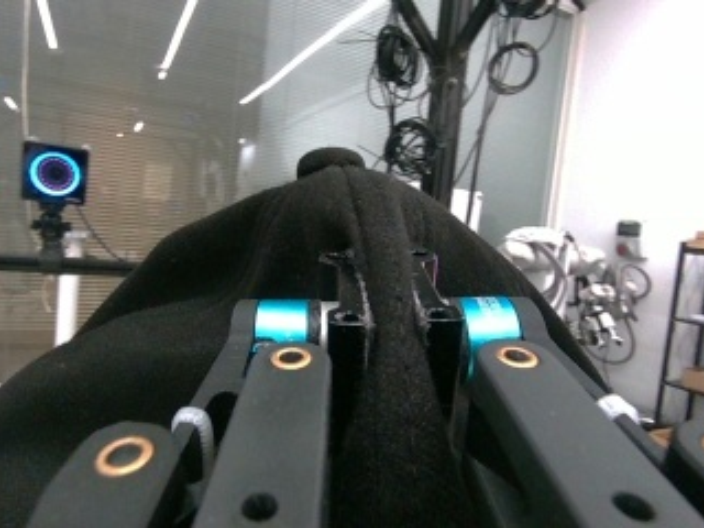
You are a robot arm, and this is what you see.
farther from camera: pixel (399, 36) or pixel (621, 234)? Answer in a sentence.
In this photo, of pixel (399, 36) and pixel (621, 234), the more distant one is pixel (621, 234).
I need to know which of pixel (555, 115) and pixel (315, 69) is farther from the camera. Answer in a sentence.
Between pixel (555, 115) and pixel (315, 69), the more distant from the lens is pixel (555, 115).
I'd like the distance from the camera to pixel (628, 201). Measure in cm. Answer in a sentence.
The range from the camera to pixel (628, 201) is 324 cm.
From this vantage point, how far off is pixel (106, 113), in cm? Answer in a sentence.
Pixel (106, 113) lies at roughly 224 cm from the camera.
Give me the direct distance from pixel (555, 115) to pixel (315, 69). Measure in cm. Answer in a sentence.
The distance from pixel (555, 115) to pixel (315, 69) is 191 cm.
From this vantage point, how far off is pixel (128, 199), in cm? Answer in a sentence.
The distance between the camera and pixel (128, 199) comes out to 235 cm.
